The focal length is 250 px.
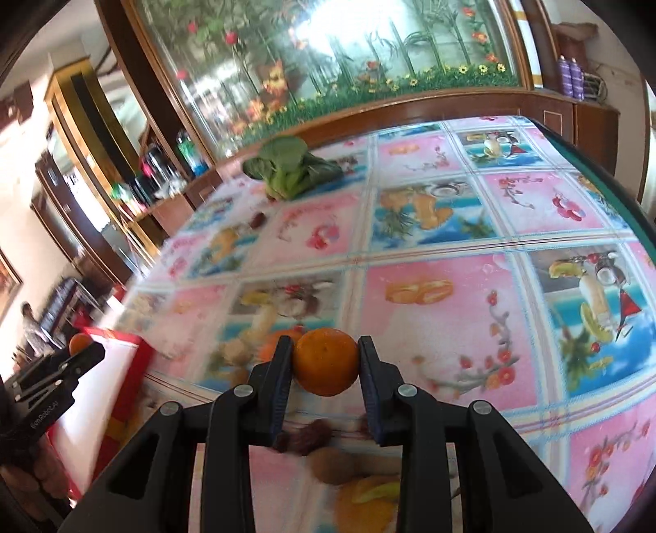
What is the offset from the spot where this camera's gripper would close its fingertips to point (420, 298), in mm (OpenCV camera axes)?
(70, -20, 51)

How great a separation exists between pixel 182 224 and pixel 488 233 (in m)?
1.717

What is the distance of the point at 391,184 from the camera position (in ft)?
1.021

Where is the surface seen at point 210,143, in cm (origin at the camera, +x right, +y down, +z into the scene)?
(-68.0, -79.8, 123.9)

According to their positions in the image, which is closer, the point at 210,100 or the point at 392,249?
the point at 392,249

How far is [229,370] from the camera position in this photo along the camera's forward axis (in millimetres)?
199

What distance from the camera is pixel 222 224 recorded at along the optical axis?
1.459ft

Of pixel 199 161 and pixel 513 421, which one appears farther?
pixel 199 161

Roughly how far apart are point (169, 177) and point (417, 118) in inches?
64.72

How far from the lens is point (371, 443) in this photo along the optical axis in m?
0.122

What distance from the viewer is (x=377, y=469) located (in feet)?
0.359

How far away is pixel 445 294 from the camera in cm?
17.3

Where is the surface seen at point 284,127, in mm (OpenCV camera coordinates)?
(-207, -767, 1121)

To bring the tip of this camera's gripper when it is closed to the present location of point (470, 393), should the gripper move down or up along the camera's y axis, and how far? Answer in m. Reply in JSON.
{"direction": "down", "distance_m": 0.032}

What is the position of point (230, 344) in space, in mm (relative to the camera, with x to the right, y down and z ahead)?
(-82, 58, 202)

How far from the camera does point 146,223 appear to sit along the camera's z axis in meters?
1.718

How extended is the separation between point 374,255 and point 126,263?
13.527 ft

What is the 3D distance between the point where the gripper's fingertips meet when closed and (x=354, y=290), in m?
0.088

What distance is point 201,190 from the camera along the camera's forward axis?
1.335 meters

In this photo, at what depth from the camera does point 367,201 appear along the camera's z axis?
0.301m

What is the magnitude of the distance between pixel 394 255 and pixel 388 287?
3.7 cm

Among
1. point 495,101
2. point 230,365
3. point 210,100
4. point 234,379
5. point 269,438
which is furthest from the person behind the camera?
point 210,100

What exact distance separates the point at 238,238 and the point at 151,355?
21.5 cm

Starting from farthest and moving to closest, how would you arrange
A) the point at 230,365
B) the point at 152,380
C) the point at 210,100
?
1. the point at 210,100
2. the point at 152,380
3. the point at 230,365

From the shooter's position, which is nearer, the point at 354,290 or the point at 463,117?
the point at 354,290

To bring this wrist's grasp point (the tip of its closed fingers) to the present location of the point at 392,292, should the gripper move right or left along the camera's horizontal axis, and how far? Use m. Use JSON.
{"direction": "right", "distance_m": 0.052}

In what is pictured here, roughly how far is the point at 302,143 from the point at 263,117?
1015 mm
